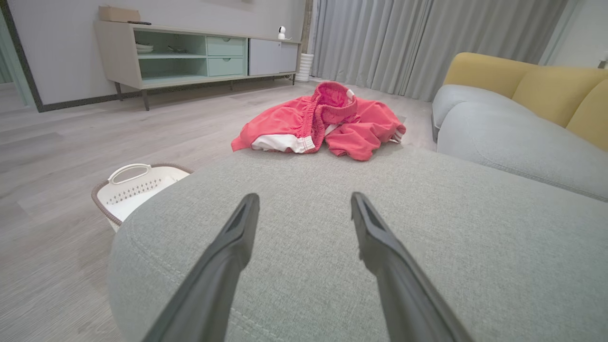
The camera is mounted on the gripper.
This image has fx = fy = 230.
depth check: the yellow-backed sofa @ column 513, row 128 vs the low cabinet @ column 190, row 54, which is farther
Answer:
The low cabinet
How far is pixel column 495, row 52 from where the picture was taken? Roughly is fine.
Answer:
2809 mm
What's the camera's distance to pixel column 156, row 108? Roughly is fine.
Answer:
1640 mm
